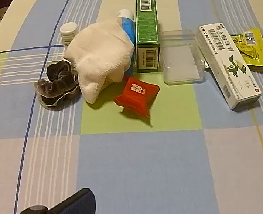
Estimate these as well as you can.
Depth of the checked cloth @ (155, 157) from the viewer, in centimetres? 30.5 centimetres.
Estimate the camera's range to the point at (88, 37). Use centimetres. I'd estimate 34.3 centimetres.
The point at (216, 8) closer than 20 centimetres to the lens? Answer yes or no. No
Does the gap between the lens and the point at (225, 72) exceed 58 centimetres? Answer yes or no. No
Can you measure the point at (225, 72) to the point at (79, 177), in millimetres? Roughly 217 millimetres.
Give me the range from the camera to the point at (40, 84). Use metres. Maybe 0.340 metres.
